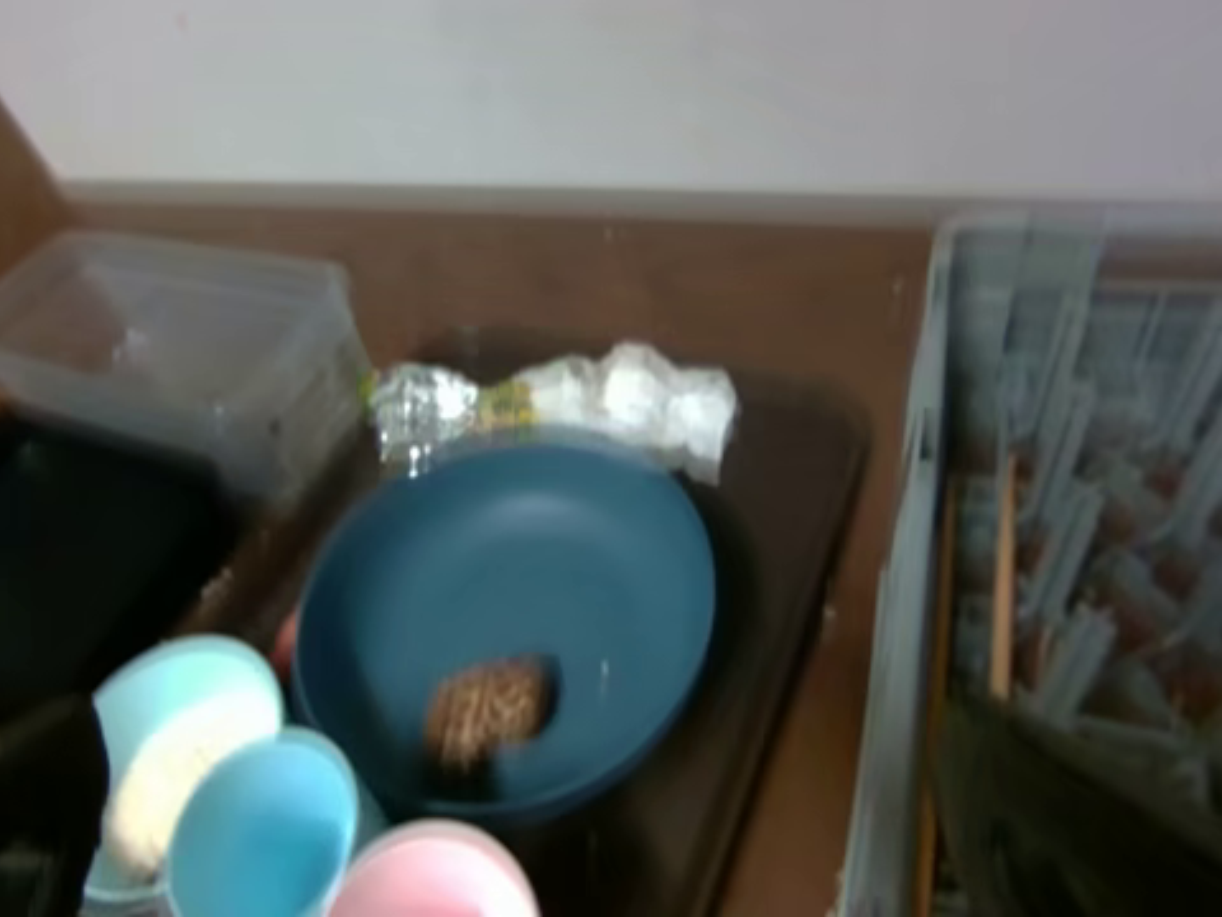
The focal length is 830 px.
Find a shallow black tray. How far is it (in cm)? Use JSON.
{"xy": [47, 546], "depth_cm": 56.0}
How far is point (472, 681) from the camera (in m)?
0.382
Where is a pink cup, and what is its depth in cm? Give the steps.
Pixel: (436, 869)
Opposite edges: (352, 868), (520, 868)
Apparent span = 520 - 352 = 168 px
True span: about 5.8 cm
Distance from the camera = focal length * true span / apparent span = 830 * 5.8 / 168 = 28.7 cm
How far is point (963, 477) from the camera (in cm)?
40.9
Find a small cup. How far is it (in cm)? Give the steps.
Pixel: (278, 818)
Opposite edges: (182, 822), (383, 822)
Apparent span = 383 - 182 = 201 px
True span: about 7.8 cm
Distance from the camera = focal length * true span / apparent span = 830 * 7.8 / 201 = 32.2 cm
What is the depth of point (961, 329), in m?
0.429
